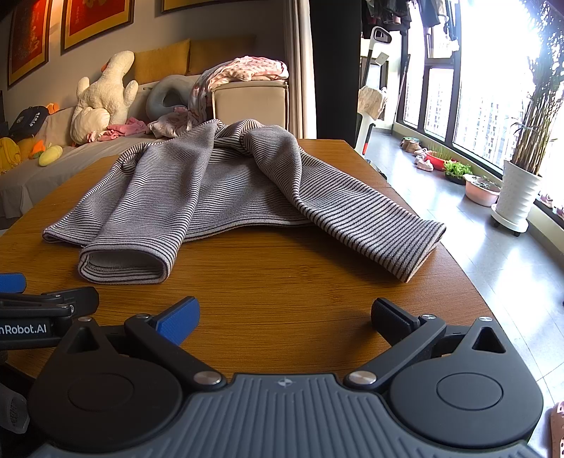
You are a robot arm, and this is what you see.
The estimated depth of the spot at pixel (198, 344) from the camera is 13.2 cm.
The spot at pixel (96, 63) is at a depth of 115.1 cm.
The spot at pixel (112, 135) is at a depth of 103.4 cm.
